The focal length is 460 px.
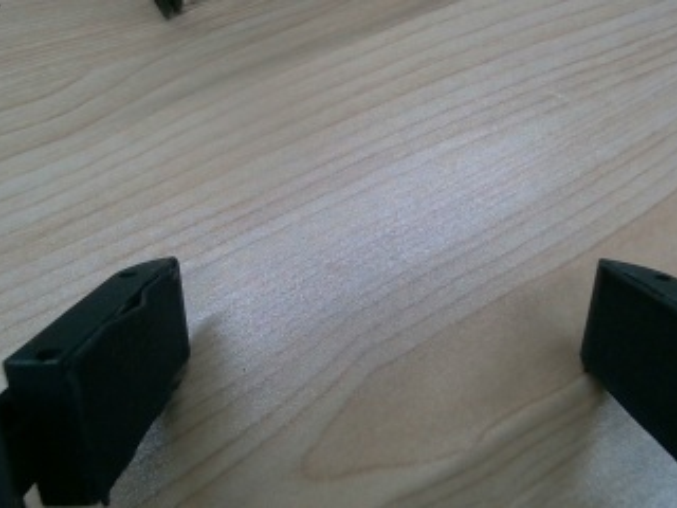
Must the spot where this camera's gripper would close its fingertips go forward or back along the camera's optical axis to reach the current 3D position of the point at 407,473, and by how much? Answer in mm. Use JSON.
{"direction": "back", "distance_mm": 24}

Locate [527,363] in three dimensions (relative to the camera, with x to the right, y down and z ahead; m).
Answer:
(0.041, 0.024, 0.099)

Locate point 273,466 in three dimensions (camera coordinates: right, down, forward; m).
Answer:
(-0.013, 0.042, 0.089)

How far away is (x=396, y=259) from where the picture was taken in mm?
111

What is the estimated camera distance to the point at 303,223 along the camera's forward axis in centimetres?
11.5

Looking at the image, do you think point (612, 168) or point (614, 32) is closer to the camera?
point (612, 168)

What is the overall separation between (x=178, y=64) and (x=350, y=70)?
53 millimetres

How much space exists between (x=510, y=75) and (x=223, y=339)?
0.11m

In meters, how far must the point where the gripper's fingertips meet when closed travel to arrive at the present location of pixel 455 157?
0.04

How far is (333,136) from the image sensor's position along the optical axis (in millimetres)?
128

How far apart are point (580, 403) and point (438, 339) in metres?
0.03

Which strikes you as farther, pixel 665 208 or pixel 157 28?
pixel 157 28

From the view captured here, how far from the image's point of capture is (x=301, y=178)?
0.12 metres

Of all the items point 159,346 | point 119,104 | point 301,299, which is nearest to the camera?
point 159,346

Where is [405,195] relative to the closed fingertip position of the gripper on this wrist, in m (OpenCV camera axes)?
(0.007, -0.022, 0.007)

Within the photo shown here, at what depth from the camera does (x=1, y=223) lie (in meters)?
0.11

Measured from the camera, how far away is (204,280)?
0.11m

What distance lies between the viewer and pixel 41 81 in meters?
0.14

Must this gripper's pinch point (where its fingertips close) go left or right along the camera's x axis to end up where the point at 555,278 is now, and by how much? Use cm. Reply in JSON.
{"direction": "right", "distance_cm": 4.1}

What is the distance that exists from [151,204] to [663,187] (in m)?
0.14

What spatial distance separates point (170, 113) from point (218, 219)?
4.0cm

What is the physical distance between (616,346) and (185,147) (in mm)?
112

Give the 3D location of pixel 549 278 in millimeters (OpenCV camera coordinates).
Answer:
(50, 6, 109)

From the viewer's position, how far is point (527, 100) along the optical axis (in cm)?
13.5

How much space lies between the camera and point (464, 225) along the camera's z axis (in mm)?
115

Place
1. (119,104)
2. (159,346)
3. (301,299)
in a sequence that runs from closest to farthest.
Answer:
(159,346) → (301,299) → (119,104)
